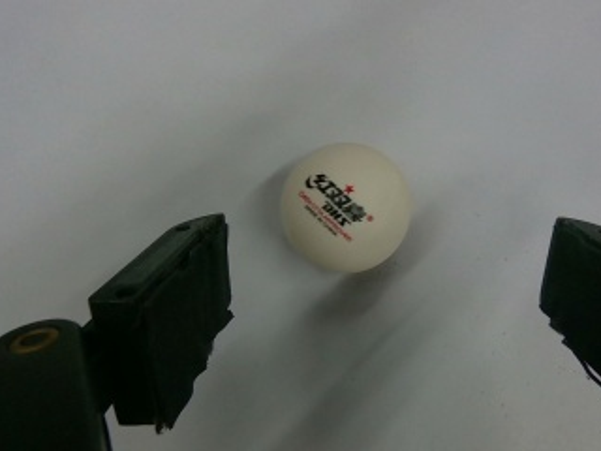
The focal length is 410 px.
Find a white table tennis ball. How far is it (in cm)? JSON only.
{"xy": [344, 202], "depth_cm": 10.5}
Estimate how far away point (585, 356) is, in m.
0.084
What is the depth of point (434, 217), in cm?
14.7
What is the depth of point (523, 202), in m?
0.150
